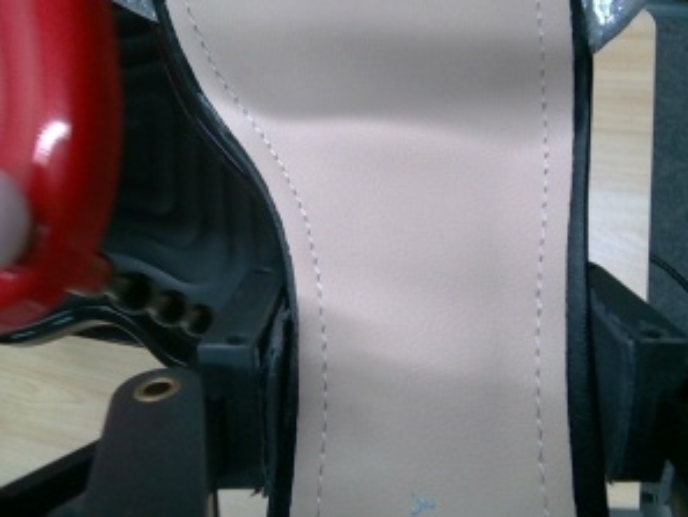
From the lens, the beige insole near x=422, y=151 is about 2.9 in away.
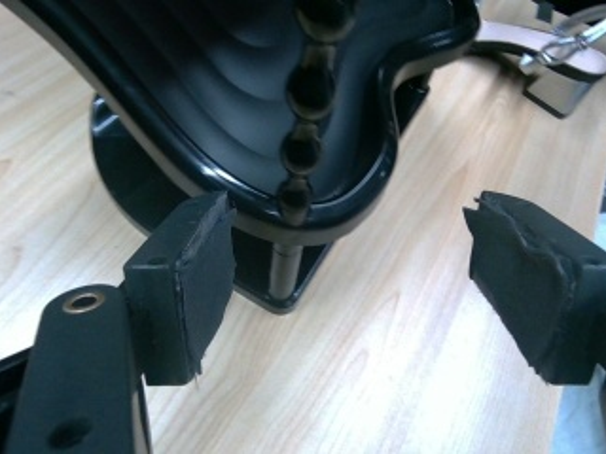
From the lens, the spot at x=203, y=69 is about 7.6 in away.
